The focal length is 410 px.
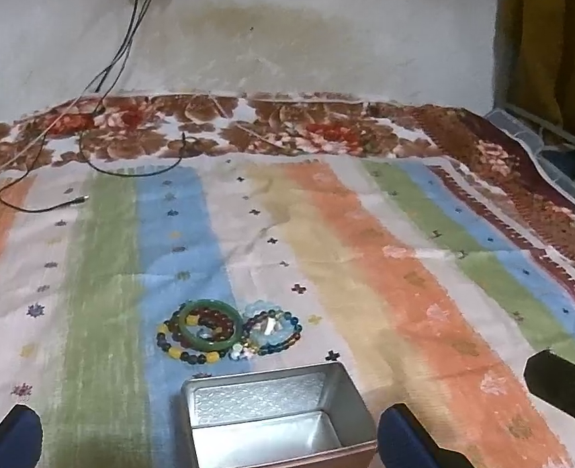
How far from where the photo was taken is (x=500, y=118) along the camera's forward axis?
1.299 metres

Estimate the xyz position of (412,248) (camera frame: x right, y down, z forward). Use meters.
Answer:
(0.210, 0.019, 0.672)

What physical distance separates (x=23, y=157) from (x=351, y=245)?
2.446ft

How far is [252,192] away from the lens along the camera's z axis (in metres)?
0.765

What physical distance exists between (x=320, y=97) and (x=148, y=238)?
794mm

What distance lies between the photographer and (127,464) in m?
0.281

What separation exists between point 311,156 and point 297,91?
31.6cm

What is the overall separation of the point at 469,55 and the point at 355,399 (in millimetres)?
1346

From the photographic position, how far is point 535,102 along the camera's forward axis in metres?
1.168

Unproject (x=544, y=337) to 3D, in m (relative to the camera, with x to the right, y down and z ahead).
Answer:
(0.387, 0.132, 0.512)

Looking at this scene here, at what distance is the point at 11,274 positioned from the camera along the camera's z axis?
0.477 metres

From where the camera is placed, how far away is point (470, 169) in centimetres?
110.3

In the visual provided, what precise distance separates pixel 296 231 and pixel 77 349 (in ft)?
1.244

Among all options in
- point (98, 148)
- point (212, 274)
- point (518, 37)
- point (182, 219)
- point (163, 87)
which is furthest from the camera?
point (518, 37)

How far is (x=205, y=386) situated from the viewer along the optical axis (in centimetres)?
31.0

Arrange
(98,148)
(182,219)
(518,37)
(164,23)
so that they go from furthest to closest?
(518,37) → (164,23) → (98,148) → (182,219)

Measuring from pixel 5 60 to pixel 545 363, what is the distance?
1237 millimetres

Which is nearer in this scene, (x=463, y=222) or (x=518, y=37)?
(x=463, y=222)

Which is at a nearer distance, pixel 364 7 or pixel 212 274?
pixel 212 274

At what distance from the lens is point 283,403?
0.347m

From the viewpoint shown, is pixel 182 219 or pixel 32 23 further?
pixel 32 23

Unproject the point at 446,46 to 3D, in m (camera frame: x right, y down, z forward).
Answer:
(0.552, -0.636, 1.218)

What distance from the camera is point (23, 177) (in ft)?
2.414
